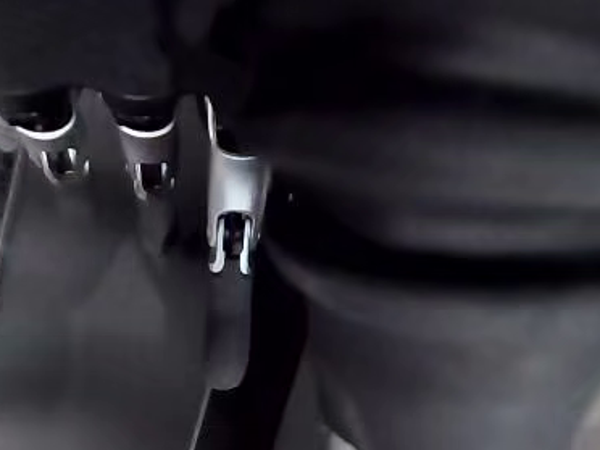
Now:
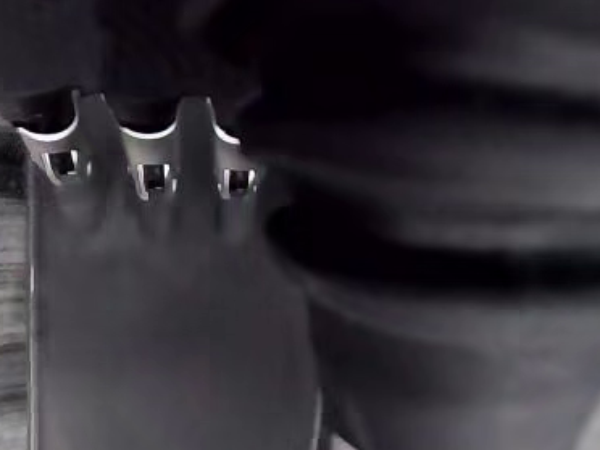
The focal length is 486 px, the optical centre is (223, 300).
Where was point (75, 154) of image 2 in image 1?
on the gripper
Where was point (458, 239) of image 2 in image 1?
on the gripper
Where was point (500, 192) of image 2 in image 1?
on the gripper
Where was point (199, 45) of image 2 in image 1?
on the gripper
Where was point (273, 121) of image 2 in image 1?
on the gripper
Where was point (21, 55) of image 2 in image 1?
on the gripper
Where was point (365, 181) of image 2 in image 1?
on the gripper
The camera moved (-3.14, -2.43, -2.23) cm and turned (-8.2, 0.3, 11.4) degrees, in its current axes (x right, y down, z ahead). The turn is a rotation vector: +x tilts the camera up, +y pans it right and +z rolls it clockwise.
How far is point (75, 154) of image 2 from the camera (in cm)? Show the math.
Same point in image 1: it moves with the camera, so can't triangulate
Depth ≈ 17.4 cm
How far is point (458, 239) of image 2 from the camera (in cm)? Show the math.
Same point in image 1: it moves with the camera, so can't triangulate
Depth ≈ 5.3 cm
